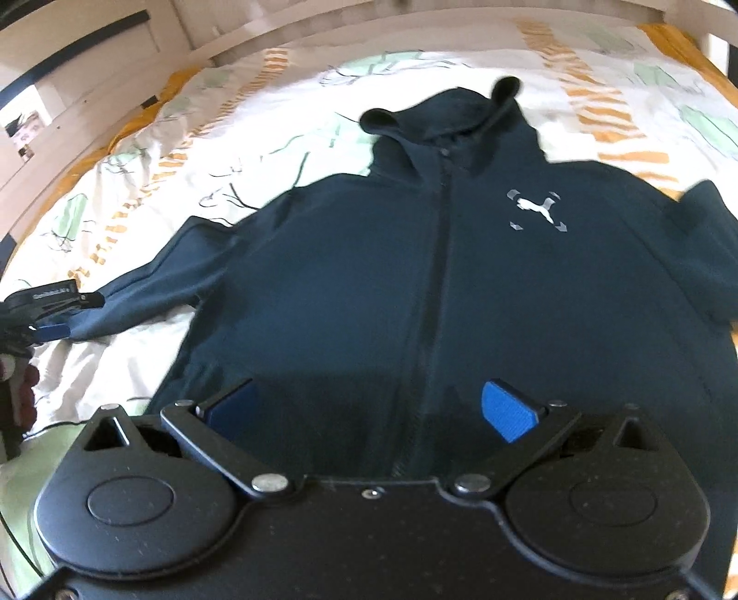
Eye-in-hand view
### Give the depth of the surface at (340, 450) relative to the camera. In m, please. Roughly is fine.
0.19m

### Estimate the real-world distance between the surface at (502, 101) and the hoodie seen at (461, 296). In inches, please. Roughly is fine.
11in

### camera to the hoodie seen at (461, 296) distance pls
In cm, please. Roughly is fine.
23cm

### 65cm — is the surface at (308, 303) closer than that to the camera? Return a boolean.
true

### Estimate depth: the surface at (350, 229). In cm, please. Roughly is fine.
31cm

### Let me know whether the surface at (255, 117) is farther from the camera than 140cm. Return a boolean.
false

